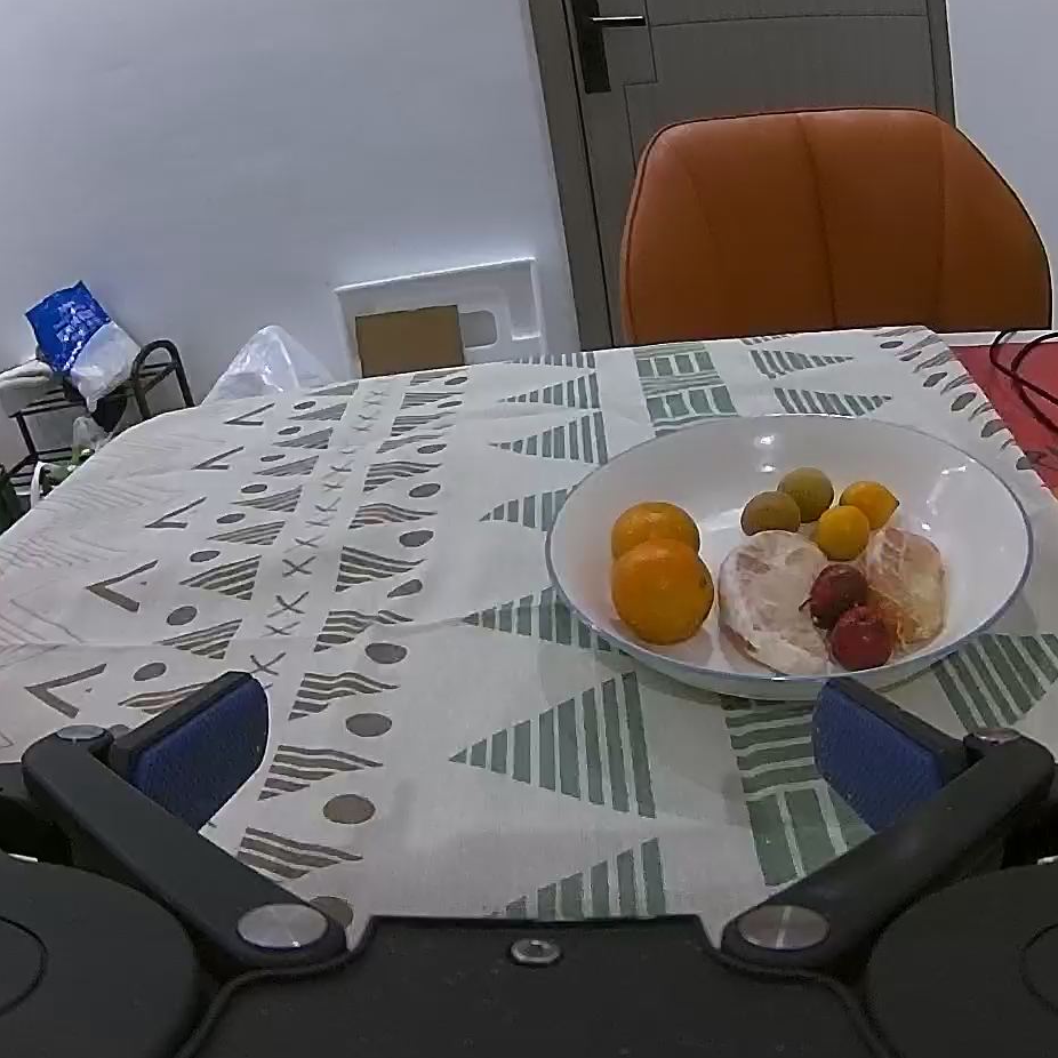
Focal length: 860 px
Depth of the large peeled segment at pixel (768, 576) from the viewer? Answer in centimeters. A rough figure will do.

34 centimeters.

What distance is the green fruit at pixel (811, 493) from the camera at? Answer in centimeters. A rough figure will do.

39 centimeters.

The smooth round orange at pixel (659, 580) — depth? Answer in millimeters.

324 millimeters.

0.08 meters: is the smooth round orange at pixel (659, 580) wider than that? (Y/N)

N.

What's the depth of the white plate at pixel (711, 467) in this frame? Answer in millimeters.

421 millimeters.

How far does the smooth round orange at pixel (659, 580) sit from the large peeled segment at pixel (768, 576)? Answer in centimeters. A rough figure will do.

5 centimeters.

